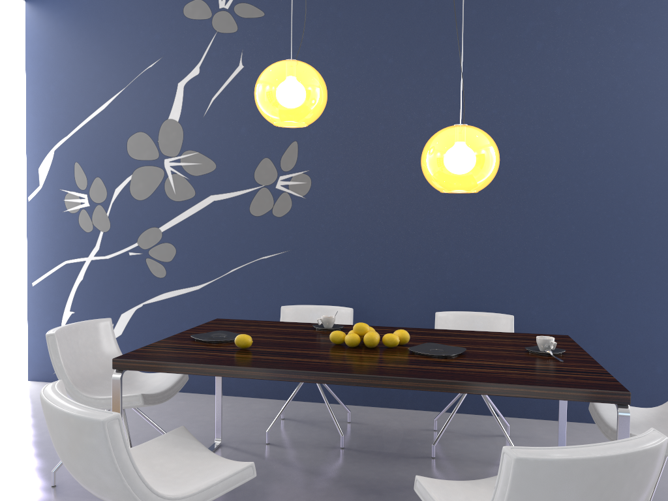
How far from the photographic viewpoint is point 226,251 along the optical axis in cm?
456

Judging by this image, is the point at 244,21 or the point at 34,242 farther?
the point at 34,242

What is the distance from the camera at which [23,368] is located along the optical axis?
17.4ft

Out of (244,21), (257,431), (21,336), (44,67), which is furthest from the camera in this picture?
(21,336)

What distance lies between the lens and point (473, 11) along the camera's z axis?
162 inches

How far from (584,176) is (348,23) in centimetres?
202

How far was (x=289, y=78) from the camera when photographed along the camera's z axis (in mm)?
2670

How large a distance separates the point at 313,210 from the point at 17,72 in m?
3.06

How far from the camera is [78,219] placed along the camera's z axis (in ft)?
15.8

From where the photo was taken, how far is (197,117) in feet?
15.0

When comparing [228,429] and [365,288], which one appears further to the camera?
[365,288]

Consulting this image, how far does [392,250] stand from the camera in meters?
4.30

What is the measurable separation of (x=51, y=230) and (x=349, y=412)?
9.61ft

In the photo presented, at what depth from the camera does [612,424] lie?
2630 mm

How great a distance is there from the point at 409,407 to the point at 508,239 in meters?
1.43

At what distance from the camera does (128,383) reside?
3246mm

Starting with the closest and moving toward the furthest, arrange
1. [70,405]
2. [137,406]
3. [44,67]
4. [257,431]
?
1. [70,405]
2. [137,406]
3. [257,431]
4. [44,67]

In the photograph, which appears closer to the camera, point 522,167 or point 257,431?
point 257,431

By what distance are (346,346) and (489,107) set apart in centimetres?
225

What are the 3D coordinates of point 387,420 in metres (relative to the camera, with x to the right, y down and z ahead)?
(0.37, 1.20, 4.07)

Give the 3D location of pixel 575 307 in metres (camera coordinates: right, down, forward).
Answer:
(1.69, 0.40, 4.06)

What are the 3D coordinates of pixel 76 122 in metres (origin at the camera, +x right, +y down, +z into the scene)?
(-2.12, -1.05, 4.78)

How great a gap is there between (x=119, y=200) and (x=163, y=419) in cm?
183
